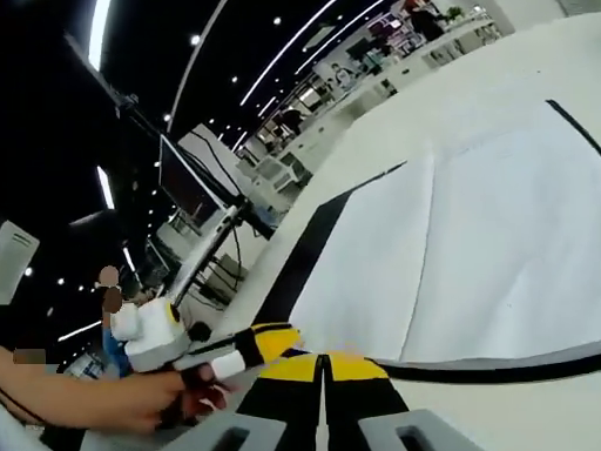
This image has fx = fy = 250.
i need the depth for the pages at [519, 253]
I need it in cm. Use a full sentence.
In camera coordinates, the pages at [519, 253] has a depth of 11.4 cm.
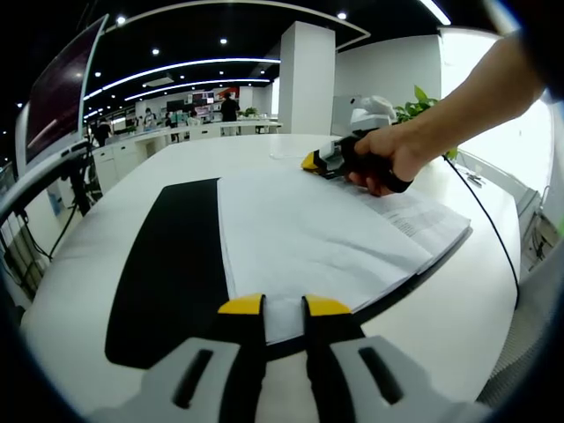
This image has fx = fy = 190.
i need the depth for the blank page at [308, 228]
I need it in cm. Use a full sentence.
In camera coordinates, the blank page at [308, 228] has a depth of 19.4 cm.
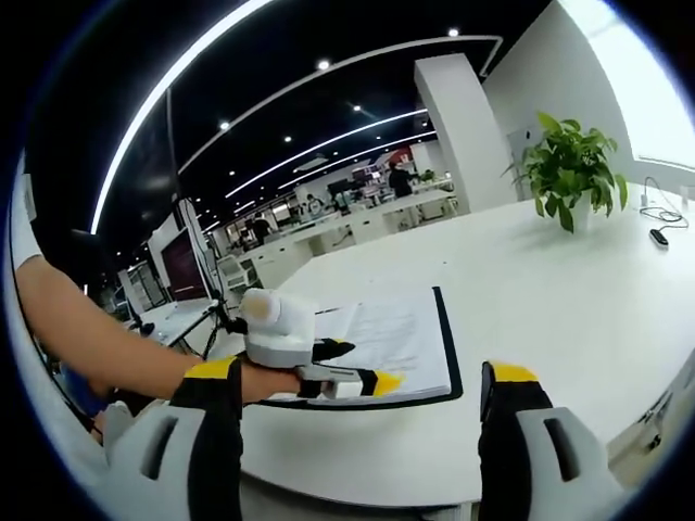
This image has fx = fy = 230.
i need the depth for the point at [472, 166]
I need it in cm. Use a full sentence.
In camera coordinates, the point at [472, 166] has a depth of 233.7 cm.
